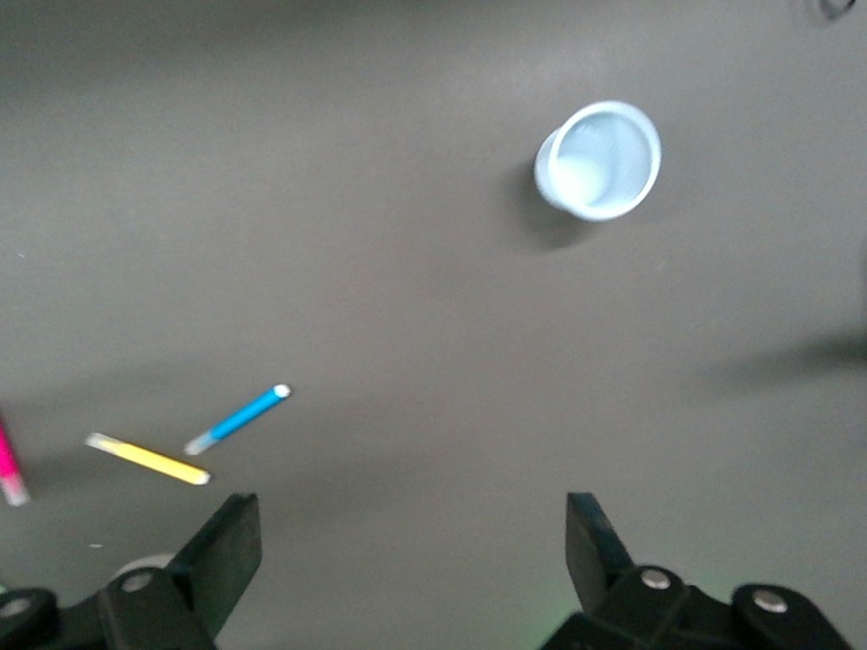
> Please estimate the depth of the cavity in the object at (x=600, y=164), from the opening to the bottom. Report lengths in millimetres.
97
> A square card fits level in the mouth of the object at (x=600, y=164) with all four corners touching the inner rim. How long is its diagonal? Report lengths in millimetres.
82
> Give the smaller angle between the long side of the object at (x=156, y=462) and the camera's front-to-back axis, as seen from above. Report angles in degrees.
72
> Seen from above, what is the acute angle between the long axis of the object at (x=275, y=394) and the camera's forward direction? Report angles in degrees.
55
